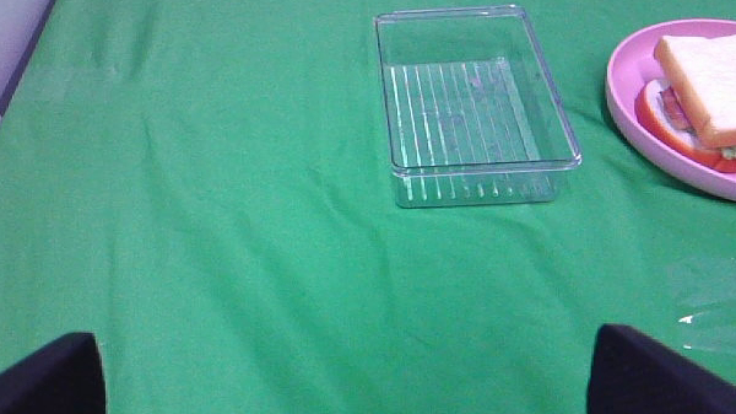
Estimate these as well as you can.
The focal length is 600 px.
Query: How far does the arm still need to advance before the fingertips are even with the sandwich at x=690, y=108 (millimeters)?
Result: 360 millimeters
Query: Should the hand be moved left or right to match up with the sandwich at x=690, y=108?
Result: right
